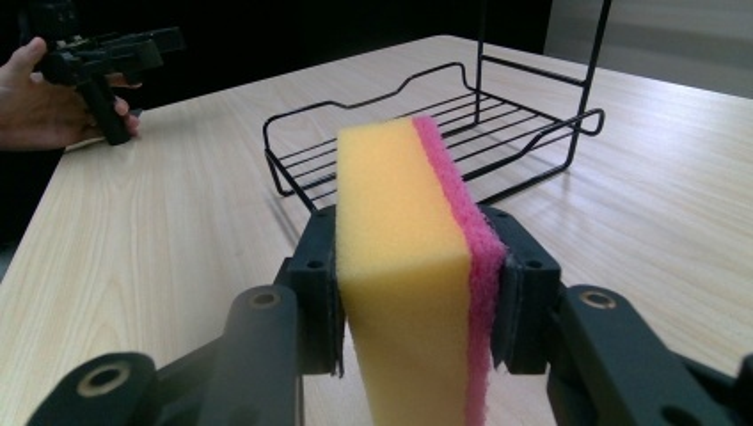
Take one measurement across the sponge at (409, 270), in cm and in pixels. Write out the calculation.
True size ≈ 3.1 cm
Endpoints: (336, 270), (498, 270)
Size in pixels = 498 − 336 = 162 px
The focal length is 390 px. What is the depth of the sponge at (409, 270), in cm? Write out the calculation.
Distance = focal length × true size / size in pixels = 390 × 3.1 / 162 = 7.5 cm
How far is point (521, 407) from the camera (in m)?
0.154
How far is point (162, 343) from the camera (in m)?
0.203
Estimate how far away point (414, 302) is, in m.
0.075
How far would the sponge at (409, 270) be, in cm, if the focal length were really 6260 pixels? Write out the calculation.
Distance = focal length × true size / size in pixels = 6260 × 3.1 / 162 = 119.8 cm
